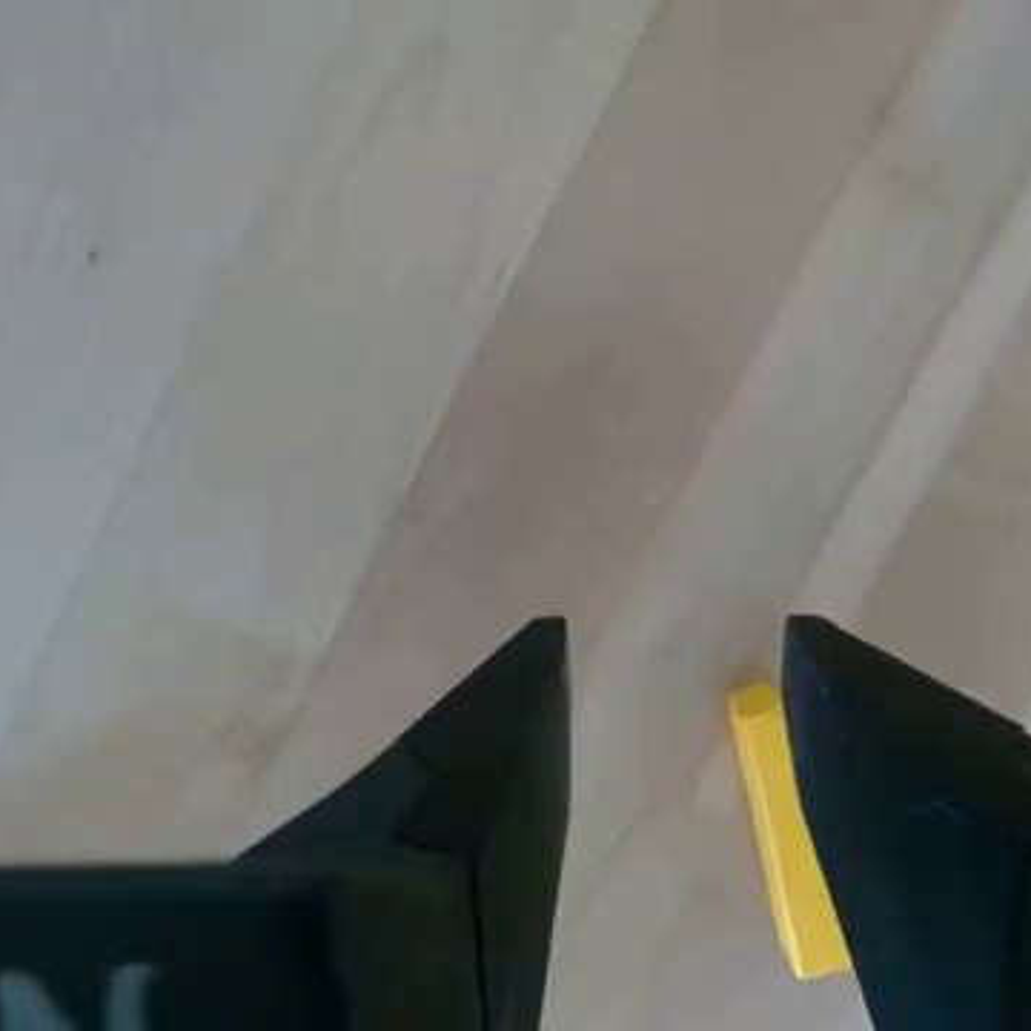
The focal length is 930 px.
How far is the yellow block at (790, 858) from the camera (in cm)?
18.9
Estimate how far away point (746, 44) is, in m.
0.17
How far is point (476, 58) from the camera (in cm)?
16.8
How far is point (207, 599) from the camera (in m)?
0.17
